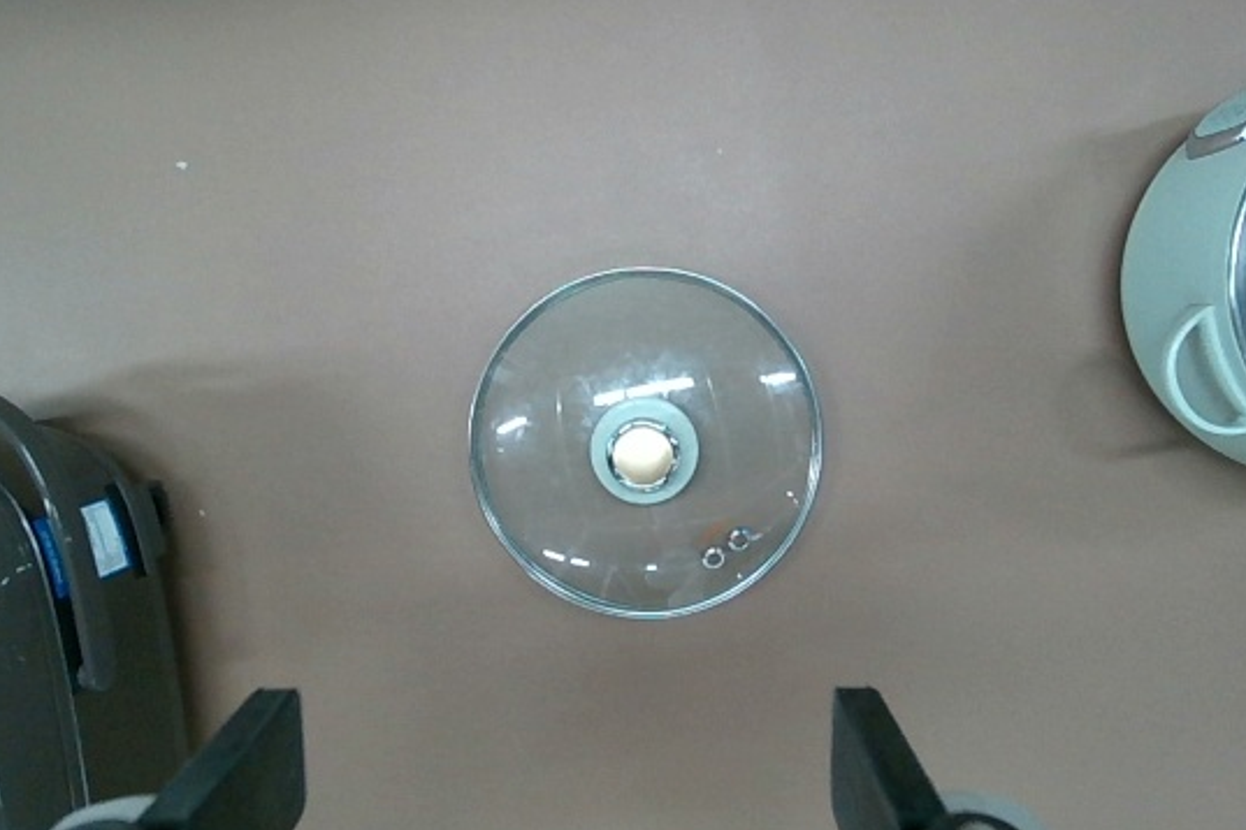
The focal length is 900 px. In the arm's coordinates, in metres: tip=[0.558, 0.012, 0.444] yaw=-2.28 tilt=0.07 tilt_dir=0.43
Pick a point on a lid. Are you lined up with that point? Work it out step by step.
Lid: at (643, 446)
Spot straight below the gripper: (652, 432)
Gap right in the image: about -0.005 m
Gap up in the image: about -0.008 m
Image right, in the arm's axes = (cos(yaw), sin(yaw)) = (cos(-2.28), sin(-2.28)) = (-0.651, -0.759)
Image up, in the arm's axes = (-sin(yaw), cos(yaw)) = (0.759, -0.651)
Move = gap right * image right + gap up * image up = -0.005 * (-0.651, -0.759) + (-0.008) * (0.759, -0.651) = (-0.003, 0.009) m
New position = tip + move = (0.558, 0.012) + (-0.003, 0.009) = (0.555, 0.021) m
Distance to move = sqrt((-0.003)^2 + 0.009^2) = 0.009 m
Lined up (within 0.02 m)? 0.009 < 0.02, so yes
